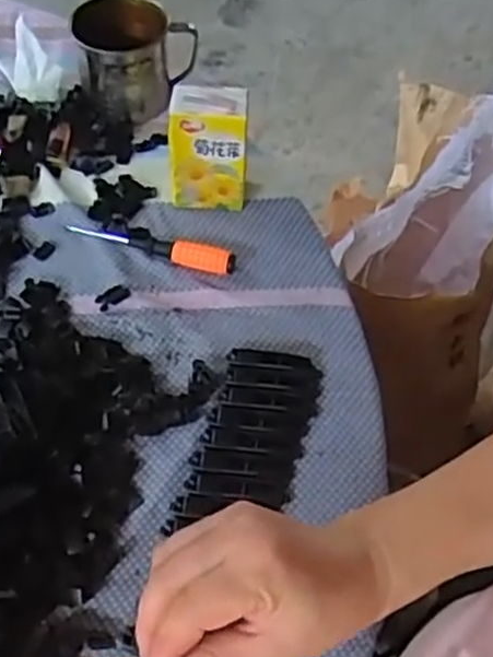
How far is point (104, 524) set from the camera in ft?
1.82

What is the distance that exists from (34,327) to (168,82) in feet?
1.04

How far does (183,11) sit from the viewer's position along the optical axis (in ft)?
7.60

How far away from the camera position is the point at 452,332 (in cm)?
99.2

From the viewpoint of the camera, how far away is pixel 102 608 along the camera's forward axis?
20.67 inches

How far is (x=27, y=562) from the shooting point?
0.52 meters

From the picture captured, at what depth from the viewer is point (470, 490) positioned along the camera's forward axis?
39.5cm

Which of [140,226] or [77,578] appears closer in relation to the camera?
[77,578]

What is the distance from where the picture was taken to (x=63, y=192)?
0.74 m

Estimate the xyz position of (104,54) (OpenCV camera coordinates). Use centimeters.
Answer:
(-13.4, -25.8, 73.3)

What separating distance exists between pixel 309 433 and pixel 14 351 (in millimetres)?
241

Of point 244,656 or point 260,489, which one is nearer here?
point 244,656

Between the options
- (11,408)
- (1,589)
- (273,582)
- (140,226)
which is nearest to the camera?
(273,582)

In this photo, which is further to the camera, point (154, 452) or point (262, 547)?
point (154, 452)

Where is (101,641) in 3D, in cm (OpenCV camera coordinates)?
(-9.7, 20.8, 51.2)

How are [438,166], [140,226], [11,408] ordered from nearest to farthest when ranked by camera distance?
[11,408]
[140,226]
[438,166]

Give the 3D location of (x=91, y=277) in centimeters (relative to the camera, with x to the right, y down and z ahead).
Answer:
(-13.7, -4.5, 68.1)

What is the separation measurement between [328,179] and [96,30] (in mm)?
1241

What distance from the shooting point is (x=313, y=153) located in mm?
1991

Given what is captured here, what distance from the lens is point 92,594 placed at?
0.53 meters

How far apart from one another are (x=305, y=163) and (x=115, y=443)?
4.906ft

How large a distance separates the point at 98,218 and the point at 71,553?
317 millimetres

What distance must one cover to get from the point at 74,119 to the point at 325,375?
373 millimetres
